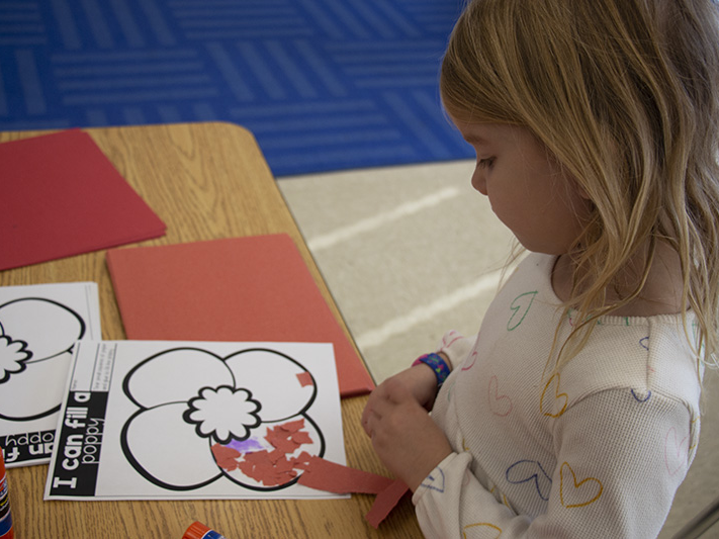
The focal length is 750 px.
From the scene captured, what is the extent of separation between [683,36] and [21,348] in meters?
0.65

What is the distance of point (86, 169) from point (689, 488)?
1.05 metres

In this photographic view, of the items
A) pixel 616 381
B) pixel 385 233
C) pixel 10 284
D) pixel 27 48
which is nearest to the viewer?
pixel 616 381

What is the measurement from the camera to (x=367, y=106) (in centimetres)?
278

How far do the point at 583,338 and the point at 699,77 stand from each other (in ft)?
0.68

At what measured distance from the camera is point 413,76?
302 cm

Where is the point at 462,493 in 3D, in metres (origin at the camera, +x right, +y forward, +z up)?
(0.09, 0.62, -0.19)

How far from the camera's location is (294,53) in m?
3.01

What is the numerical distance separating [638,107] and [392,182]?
1.88 metres

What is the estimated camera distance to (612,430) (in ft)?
1.69

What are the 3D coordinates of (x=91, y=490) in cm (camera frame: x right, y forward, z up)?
(-22, 61, -18)

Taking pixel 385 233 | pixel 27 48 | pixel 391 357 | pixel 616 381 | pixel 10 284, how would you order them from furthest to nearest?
pixel 27 48
pixel 385 233
pixel 391 357
pixel 10 284
pixel 616 381

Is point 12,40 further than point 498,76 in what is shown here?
Yes

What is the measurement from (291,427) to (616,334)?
0.31 meters

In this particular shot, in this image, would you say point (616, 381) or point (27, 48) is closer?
point (616, 381)

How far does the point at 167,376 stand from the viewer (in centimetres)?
72

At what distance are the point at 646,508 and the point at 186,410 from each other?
404 mm

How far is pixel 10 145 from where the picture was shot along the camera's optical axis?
1057 millimetres

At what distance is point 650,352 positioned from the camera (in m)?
0.54

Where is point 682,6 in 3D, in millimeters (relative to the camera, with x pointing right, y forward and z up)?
(229, 528, 187)

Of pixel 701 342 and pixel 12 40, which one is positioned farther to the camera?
pixel 12 40

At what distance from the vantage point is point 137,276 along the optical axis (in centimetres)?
85

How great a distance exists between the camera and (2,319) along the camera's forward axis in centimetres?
77
